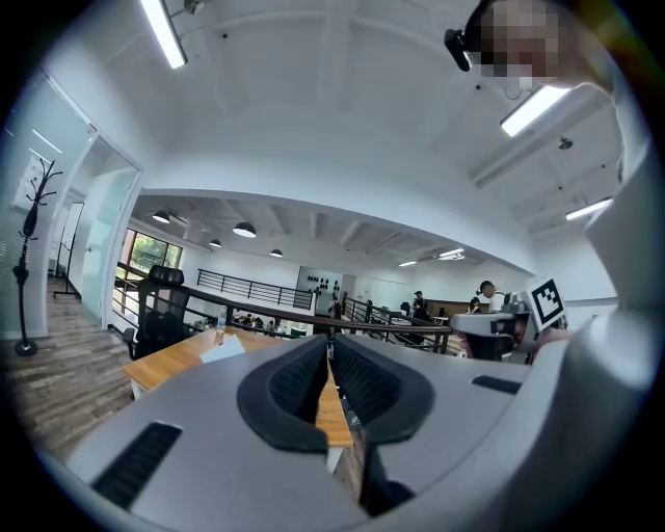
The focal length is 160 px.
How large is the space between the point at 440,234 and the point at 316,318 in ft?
6.027

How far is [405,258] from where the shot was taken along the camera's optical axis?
21.189 feet

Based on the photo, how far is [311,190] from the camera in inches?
64.65

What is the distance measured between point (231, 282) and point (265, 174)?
6.708m

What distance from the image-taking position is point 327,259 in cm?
679.9

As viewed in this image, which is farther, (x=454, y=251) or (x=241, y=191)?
(x=454, y=251)

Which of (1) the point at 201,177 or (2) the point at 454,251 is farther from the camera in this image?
(2) the point at 454,251

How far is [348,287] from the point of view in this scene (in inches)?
277.23

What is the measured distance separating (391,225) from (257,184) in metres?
1.652

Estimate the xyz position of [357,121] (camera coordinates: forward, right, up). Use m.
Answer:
(1.937, 0.425, 2.176)

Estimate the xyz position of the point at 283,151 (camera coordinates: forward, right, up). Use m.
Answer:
(1.705, -0.603, 1.391)

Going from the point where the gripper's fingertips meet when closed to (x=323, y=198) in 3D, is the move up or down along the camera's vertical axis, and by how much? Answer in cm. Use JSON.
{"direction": "up", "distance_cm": 72.7}

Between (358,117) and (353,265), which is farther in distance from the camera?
(353,265)

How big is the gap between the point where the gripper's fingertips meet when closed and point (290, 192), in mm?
1754

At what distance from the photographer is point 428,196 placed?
1.871m

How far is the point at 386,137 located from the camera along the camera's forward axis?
6.382 feet

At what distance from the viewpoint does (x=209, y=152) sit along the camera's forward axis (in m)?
1.596

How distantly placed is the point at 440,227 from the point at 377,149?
1.381 meters

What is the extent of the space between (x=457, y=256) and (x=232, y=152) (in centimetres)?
615.5

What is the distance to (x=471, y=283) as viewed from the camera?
4367mm

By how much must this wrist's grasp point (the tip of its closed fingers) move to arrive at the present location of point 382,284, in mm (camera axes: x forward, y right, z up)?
(6626, 2324, -1012)

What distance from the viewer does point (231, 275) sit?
650.7 cm

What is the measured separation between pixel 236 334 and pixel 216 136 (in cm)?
269.3

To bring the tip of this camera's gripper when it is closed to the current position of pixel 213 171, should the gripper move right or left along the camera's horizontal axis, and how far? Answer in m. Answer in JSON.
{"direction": "left", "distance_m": 1.494}

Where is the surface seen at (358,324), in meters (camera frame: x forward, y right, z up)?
(1.527, 0.291, -0.664)

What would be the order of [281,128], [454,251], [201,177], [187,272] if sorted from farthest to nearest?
[187,272]
[454,251]
[281,128]
[201,177]

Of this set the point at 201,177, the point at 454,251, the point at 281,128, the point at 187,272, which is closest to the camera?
the point at 201,177
